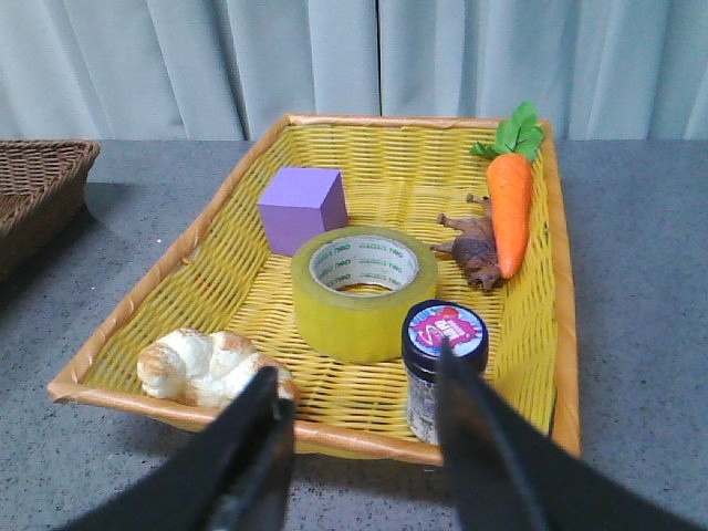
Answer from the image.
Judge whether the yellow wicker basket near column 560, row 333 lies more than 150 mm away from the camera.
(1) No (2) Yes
2
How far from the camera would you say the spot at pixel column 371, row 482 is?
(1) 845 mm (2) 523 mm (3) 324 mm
3
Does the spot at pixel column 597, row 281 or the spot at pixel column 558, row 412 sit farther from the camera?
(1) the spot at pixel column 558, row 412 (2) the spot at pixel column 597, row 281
2
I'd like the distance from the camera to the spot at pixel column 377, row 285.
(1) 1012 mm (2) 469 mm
2
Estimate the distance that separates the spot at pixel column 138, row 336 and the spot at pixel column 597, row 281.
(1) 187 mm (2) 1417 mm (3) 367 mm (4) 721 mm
3
